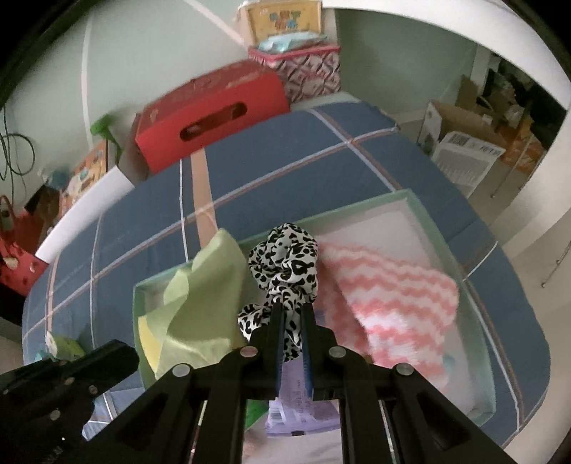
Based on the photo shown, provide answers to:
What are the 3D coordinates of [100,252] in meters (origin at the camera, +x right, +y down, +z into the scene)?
(-0.308, 0.000, 0.261)

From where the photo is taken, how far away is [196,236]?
236 millimetres

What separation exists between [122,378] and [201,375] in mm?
67

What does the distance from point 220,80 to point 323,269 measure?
501 mm

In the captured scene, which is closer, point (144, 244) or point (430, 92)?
point (144, 244)

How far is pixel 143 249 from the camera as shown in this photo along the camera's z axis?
24.4 centimetres

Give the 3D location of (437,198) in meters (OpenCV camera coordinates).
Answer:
(0.172, -0.062, 0.207)

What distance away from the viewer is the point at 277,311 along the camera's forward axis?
0.108 meters

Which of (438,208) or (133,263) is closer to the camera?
(438,208)

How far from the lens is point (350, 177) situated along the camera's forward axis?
23.4cm

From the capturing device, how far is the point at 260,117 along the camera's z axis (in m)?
0.403

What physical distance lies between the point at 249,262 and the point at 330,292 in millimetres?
65

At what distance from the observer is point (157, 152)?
14.29 inches

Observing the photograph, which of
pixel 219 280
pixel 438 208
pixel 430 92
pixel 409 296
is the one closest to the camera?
pixel 409 296

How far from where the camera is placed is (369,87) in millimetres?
687

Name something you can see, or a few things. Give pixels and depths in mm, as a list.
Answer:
- pink zigzag towel (396,289): 131 mm
- pale green tray (421,211): 169 mm
- leopard-print scrunchie (286,264): 139 mm

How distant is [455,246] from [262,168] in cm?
24.4

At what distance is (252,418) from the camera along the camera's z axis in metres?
0.128
